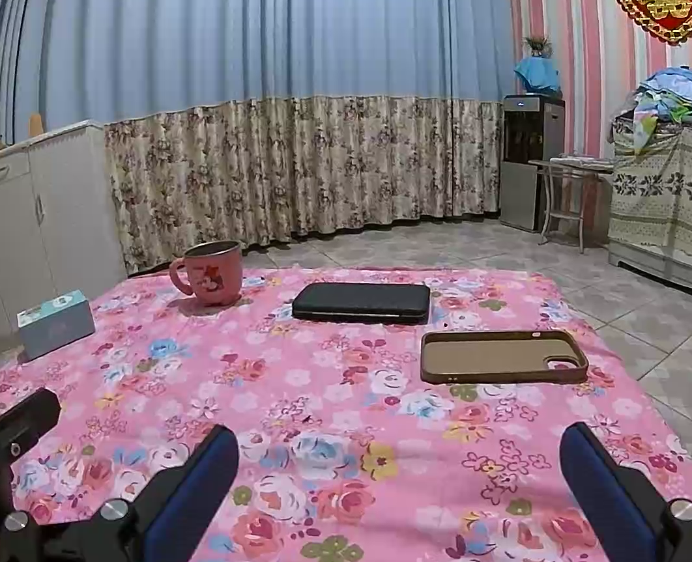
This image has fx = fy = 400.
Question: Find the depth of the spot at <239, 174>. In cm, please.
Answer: The spot at <239, 174> sits about 236.1 centimeters away.

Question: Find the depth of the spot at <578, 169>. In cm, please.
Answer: The spot at <578, 169> sits about 206.9 centimeters away.

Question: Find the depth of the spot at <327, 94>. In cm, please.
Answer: The spot at <327, 94> sits about 241.9 centimeters away.

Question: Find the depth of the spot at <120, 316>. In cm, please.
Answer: The spot at <120, 316> sits about 50.2 centimeters away.

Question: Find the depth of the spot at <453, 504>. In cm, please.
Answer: The spot at <453, 504> sits about 19.1 centimeters away.

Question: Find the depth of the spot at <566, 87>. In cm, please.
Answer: The spot at <566, 87> sits about 242.0 centimeters away.

